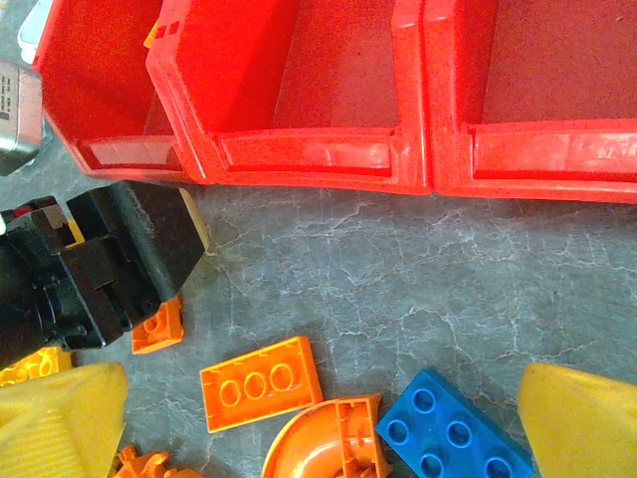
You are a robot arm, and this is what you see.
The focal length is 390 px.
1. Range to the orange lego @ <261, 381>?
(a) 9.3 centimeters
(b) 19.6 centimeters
b
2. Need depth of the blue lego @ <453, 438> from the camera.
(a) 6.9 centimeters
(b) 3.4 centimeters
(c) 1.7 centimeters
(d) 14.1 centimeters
d
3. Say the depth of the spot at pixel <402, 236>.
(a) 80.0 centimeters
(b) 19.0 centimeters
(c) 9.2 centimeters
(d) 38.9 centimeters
b
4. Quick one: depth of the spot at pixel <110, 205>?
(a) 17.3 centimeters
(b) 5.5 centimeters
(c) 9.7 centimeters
a
